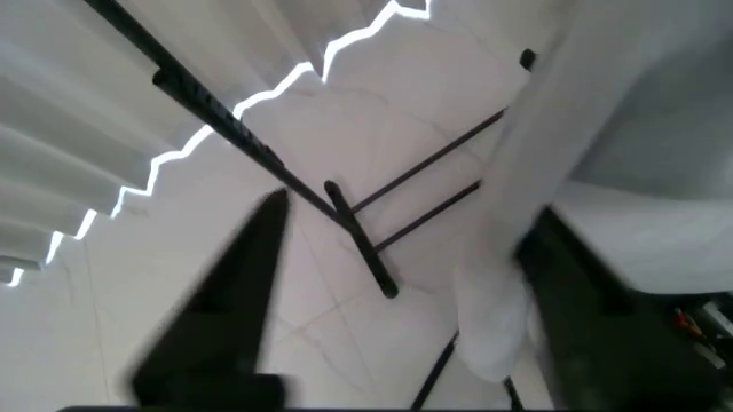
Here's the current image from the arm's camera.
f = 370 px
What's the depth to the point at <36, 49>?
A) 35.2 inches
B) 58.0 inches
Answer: A
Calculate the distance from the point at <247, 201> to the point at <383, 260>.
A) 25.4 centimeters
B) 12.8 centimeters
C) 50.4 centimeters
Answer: C
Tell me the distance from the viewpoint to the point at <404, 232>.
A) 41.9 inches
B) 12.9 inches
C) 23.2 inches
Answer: A
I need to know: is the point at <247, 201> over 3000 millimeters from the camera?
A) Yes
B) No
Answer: B
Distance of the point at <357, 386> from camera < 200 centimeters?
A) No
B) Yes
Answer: B
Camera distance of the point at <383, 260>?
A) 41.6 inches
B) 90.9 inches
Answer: A
